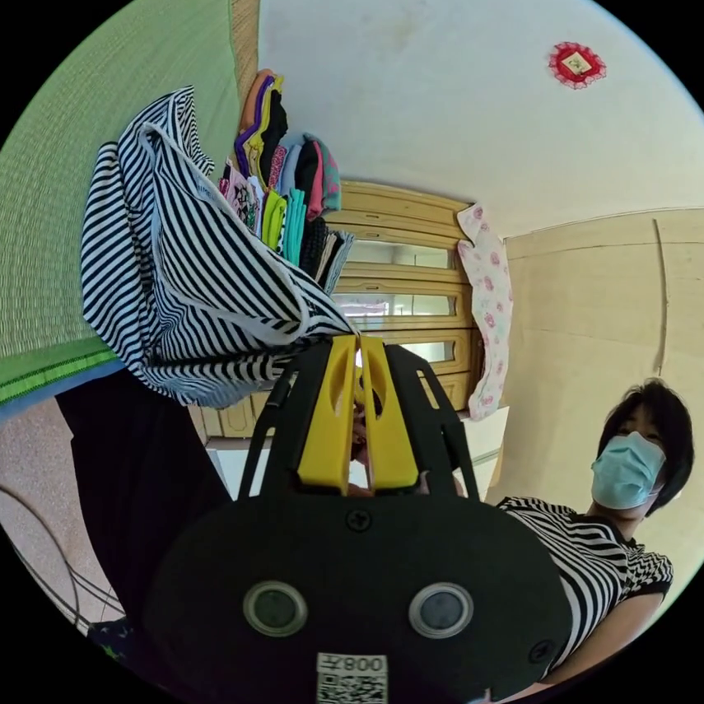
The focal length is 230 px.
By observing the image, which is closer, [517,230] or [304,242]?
[304,242]

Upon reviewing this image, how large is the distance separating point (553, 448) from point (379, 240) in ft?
9.921

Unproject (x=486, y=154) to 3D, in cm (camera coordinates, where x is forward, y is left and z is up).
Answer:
(97.0, -82.6, 122.7)

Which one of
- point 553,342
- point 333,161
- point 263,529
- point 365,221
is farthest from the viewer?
point 553,342

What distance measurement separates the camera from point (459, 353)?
1.867 m

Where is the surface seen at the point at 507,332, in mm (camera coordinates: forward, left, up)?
(1843, -1429, 177)

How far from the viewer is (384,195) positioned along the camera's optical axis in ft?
4.816

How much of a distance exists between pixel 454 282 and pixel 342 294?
36.98 inches

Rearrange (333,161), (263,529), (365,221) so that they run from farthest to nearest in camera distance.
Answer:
(365,221) > (333,161) > (263,529)

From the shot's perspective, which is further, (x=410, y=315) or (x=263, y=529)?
(x=410, y=315)

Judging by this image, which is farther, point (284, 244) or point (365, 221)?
point (365, 221)

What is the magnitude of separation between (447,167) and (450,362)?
1.513m

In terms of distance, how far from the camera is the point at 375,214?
1.481 m

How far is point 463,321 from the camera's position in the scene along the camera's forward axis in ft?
5.958

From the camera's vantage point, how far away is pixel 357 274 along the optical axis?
155.4 cm

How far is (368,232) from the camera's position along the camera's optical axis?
1.499 meters

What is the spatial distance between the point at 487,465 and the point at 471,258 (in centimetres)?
216.6

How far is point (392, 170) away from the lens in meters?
1.309

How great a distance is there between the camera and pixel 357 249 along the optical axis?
153.4 cm

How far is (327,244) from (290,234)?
575 mm

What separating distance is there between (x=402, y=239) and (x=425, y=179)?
20.16 inches

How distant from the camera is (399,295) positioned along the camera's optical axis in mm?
1672

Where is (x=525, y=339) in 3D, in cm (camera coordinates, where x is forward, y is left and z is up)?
(241.3, -216.9, 14.5)
